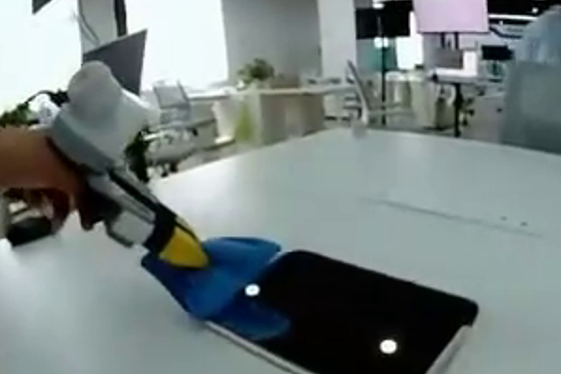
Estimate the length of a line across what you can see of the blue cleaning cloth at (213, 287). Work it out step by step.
Real size ≈ 7.7 cm
Edge pixels: (209, 239), (217, 321)
Size in the image = √((217 − 209)² + (321 − 239)²) = 82 px
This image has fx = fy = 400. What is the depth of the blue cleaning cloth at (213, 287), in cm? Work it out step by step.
Distance = focal length × real size ÷ size in the image = 400 × 7.7 ÷ 82 = 37.6 cm
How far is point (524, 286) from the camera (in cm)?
35.7
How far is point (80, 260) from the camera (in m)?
0.502
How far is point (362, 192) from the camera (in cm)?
67.5
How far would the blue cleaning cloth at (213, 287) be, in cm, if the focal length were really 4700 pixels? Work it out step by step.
Distance = focal length × real size ÷ size in the image = 4700 × 7.7 ÷ 82 = 441.3 cm
